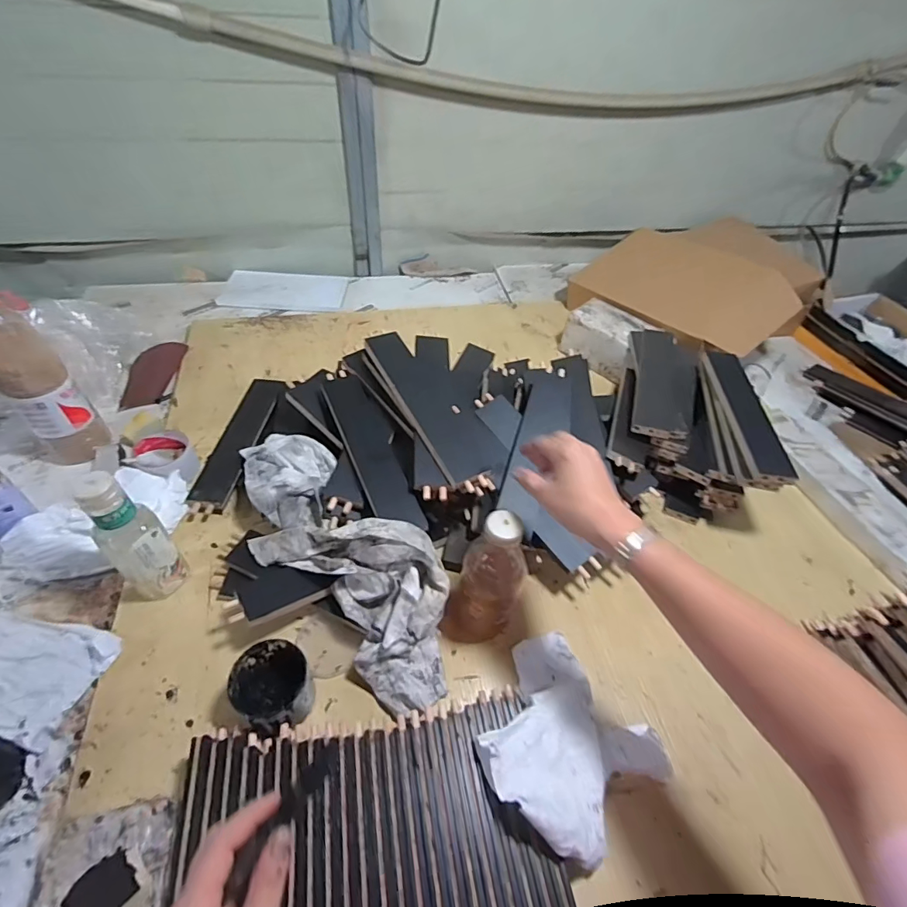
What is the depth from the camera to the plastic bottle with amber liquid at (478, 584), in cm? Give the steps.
Edge pixels: (513, 514), (461, 643)
Real size parallel to the image plane ~ 16.3 cm
Apparent size = sqrt((513 - 461)**2 + (643 - 514)**2) = 139 px
Focal length ~ 480 px
Depth = focal length * real size / apparent size = 480 * 16.3 / 139 = 56.3 cm
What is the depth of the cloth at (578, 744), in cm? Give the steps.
Edge pixels: (521, 641), (664, 782)
Real size parallel to the image plane ~ 21.6 cm
Apparent size = sqrt((664 - 521)**2 + (782 - 641)**2) = 201 px
Depth = focal length * real size / apparent size = 480 * 21.6 / 201 = 51.6 cm
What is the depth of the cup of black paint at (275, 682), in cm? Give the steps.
Edge pixels: (268, 639), (268, 737)
Real size parallel to the image plane ~ 10.9 cm
Apparent size = 737 - 639 = 98 px
Depth = focal length * real size / apparent size = 480 * 10.9 / 98 = 53.4 cm
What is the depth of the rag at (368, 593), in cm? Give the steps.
Edge pixels: (283, 529), (434, 705)
Real size parallel to the image plane ~ 28.7 cm
Apparent size = sqrt((434 - 283)**2 + (705 - 529)**2) = 232 px
Depth = focal length * real size / apparent size = 480 * 28.7 / 232 = 59.4 cm
